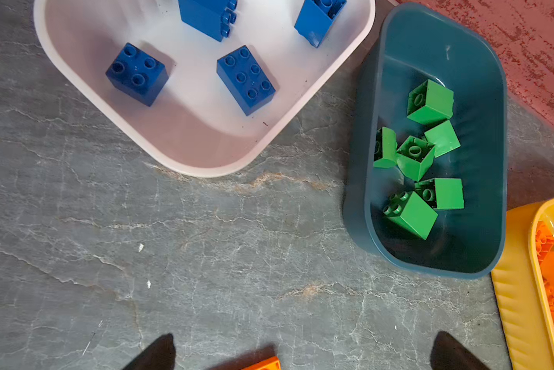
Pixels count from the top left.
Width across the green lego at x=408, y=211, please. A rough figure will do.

It's about 0.04m across.

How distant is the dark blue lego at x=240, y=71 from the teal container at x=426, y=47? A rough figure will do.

I get 0.22m.

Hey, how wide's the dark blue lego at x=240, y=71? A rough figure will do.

My estimate is 0.03m.

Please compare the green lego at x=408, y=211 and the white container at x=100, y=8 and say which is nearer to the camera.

the white container

